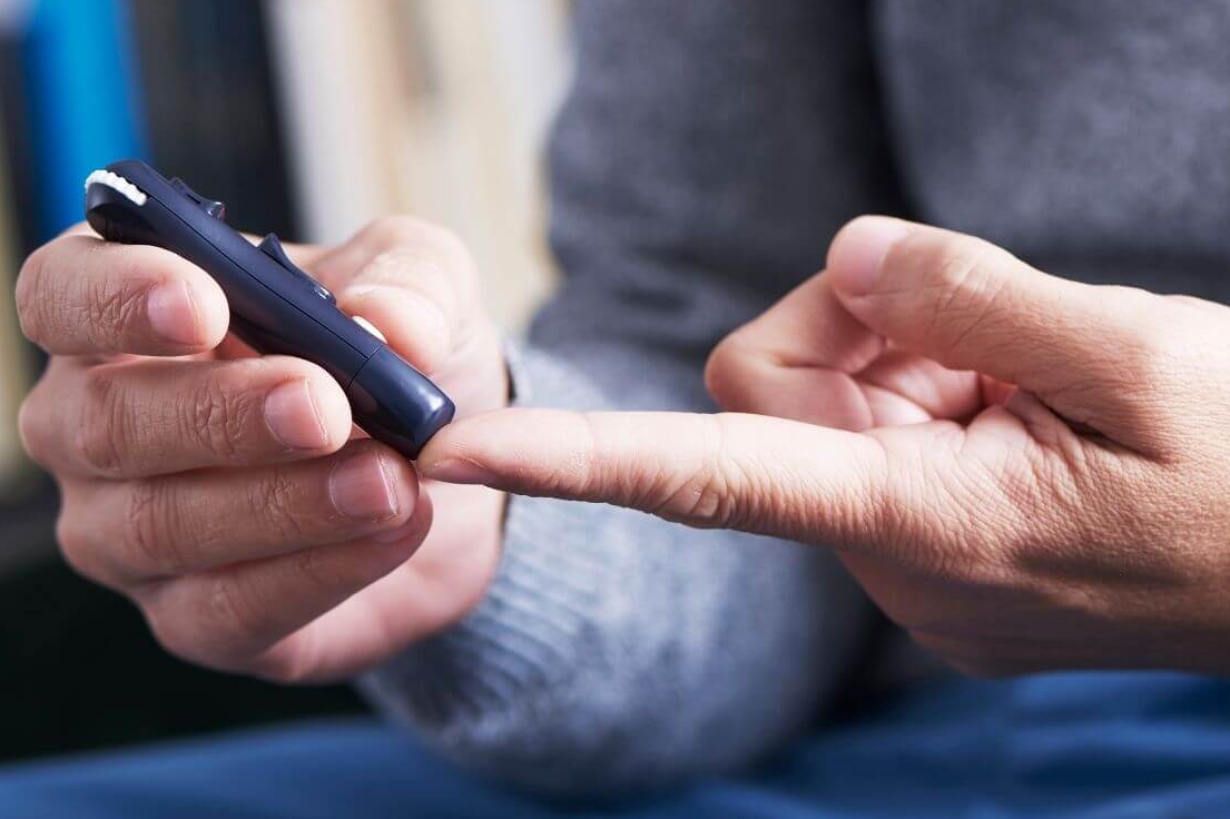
The estimated width of the black lancing device is 1.9 cm.
The real-world length of the black lancing device comes to approximately 8.8 cm.
